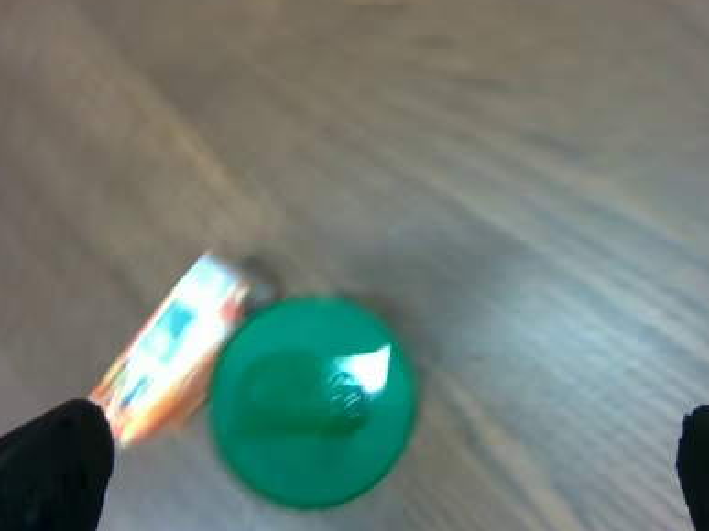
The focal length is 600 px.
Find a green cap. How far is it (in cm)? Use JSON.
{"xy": [312, 412], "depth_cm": 18.3}
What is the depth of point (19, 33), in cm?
31.4
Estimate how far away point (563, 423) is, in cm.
25.4
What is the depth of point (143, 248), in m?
0.28
